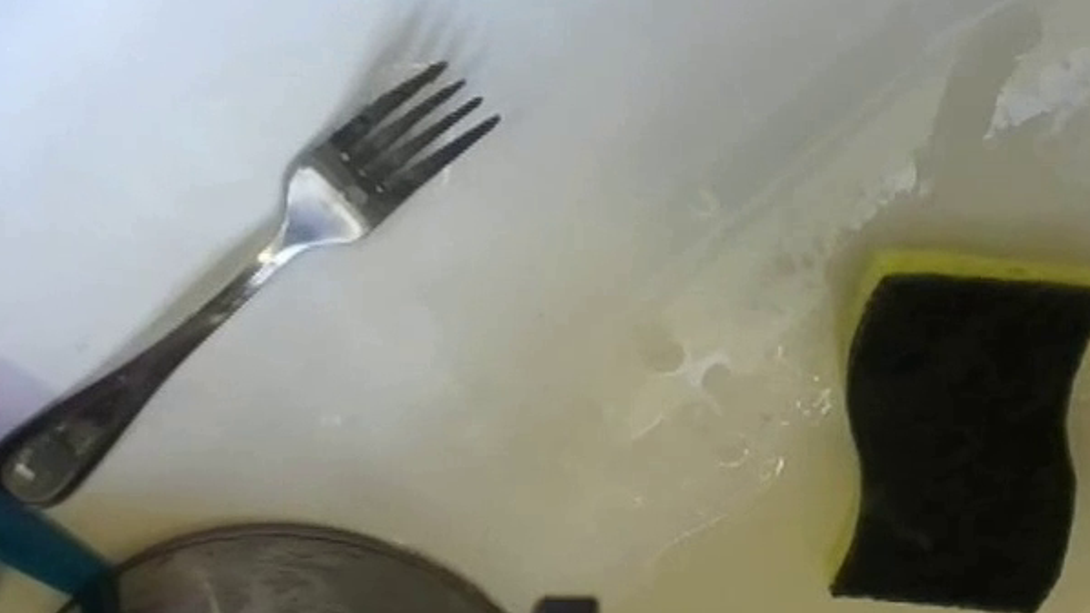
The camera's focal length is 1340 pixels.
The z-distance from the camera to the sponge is 0.384 metres.
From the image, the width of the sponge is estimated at 0.067 metres.
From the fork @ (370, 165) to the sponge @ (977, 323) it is 0.176 metres.
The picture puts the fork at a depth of 0.369 metres.
